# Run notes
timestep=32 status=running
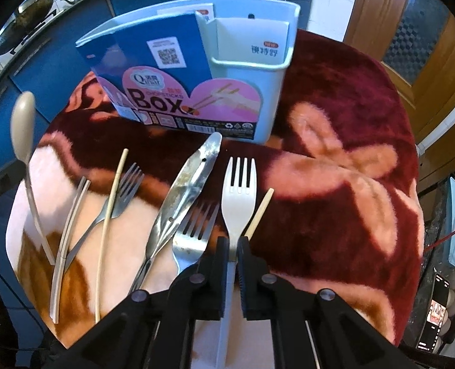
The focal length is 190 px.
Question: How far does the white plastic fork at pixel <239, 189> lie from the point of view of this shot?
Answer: Depth: 5.5 inches.

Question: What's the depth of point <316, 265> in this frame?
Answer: Approximately 4.7 inches.

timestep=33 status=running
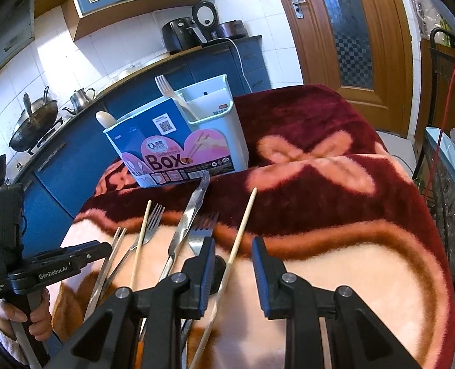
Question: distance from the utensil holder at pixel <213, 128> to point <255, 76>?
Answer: They're about 51.0 inches apart.

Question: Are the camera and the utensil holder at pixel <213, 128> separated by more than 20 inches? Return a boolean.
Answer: False

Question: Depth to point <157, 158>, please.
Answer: Point <157, 158> sits about 9.1 inches away.

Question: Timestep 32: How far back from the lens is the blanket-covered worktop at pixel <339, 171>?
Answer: Roughly 5.7 inches.

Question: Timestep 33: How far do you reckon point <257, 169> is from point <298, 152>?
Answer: I get 2.9 inches.

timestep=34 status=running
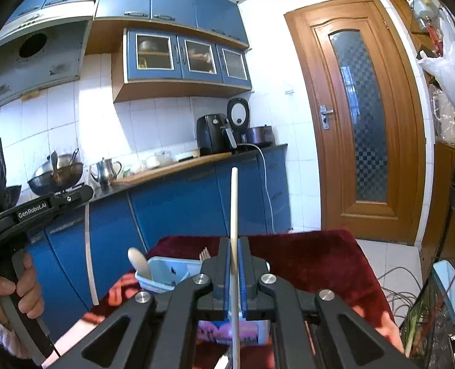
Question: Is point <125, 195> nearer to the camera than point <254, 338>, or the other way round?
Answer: Pretty sure it's point <254, 338>.

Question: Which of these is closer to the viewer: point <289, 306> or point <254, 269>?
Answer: Point <289, 306> is closest.

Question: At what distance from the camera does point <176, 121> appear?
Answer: Looks like 53.5 inches.

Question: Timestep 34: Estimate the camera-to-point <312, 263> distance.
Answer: That's 13.5 inches.

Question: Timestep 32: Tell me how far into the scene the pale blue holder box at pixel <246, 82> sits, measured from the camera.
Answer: Estimated at 4.2 inches.

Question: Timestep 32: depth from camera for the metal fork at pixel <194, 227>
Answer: It's roughly 5.2 inches from the lens.

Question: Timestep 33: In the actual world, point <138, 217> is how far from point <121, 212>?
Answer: Estimated: 1.9 inches.

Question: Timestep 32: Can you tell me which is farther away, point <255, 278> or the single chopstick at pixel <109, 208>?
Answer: The single chopstick at pixel <109, 208> is farther.

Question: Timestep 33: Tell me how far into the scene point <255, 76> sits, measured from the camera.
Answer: That's 48.8 inches.

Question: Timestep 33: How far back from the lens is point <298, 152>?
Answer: 9.8 inches, roughly.

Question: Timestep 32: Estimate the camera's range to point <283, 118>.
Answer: Maybe 7.4 inches.

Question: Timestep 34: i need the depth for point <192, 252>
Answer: I'd estimate 19.3 inches.

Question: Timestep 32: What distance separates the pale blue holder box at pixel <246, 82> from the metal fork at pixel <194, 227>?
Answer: roughly 4.1 inches

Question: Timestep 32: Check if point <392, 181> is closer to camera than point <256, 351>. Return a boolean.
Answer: False

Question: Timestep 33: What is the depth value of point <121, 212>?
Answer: About 10.1 inches.

